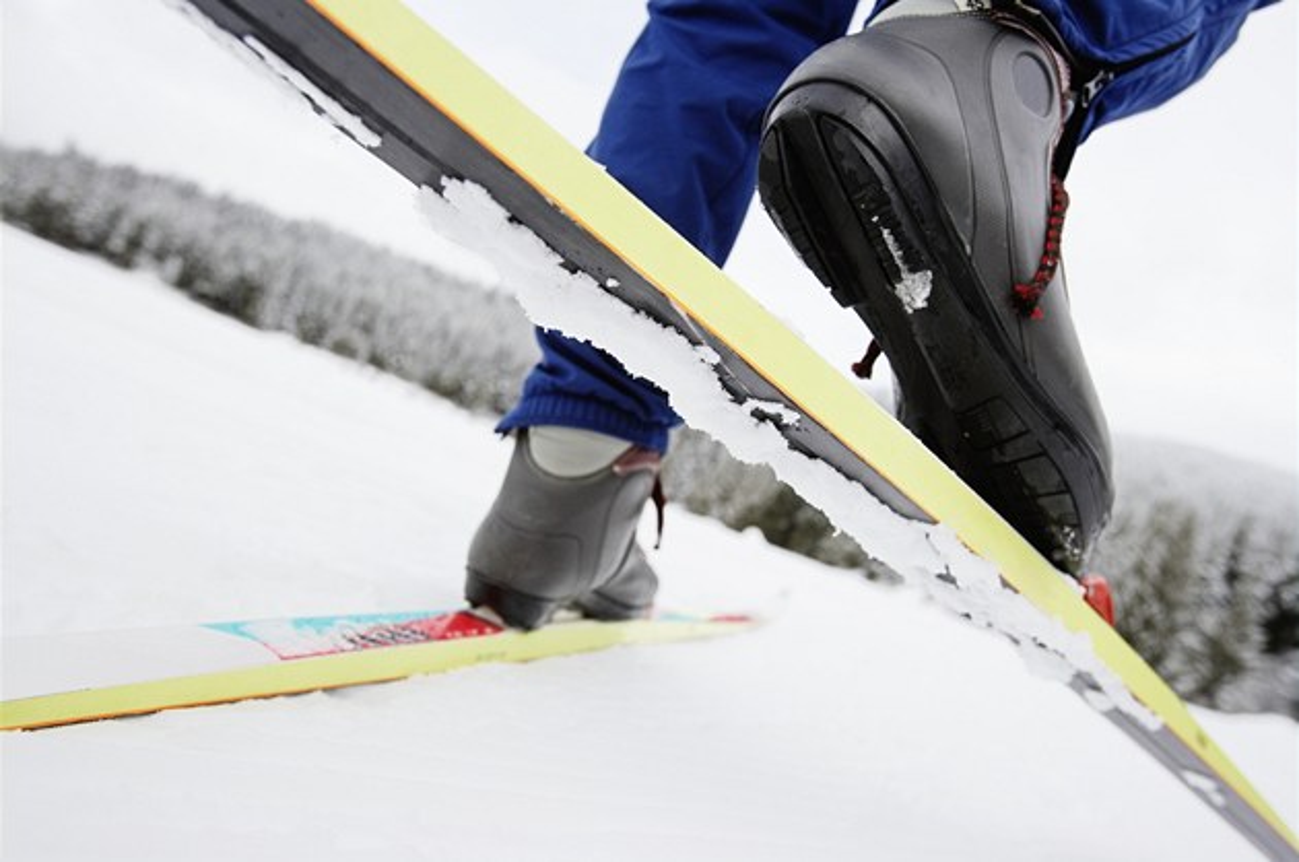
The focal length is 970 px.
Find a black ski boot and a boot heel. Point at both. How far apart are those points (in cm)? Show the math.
Black ski boot: at (953, 252), depth ≈ 45.4 cm
Boot heel: at (510, 603), depth ≈ 68.2 cm
Gap in the image plane ≈ 31.6 cm
Depth gap = 68.2 - 45.4 = 22.8 cm
Straight-line distance = sqrt(gap in the image plane^2 + depth gap^2) = sqrt(31.6^2 + 22.8^2) = 39.0 cm
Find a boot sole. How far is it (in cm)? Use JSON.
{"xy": [953, 324], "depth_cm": 46.9}
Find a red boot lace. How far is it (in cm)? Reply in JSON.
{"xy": [1046, 260], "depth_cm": 49.3}
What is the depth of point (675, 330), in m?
0.432
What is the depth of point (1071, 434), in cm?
51.4
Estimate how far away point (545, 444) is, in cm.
66.5
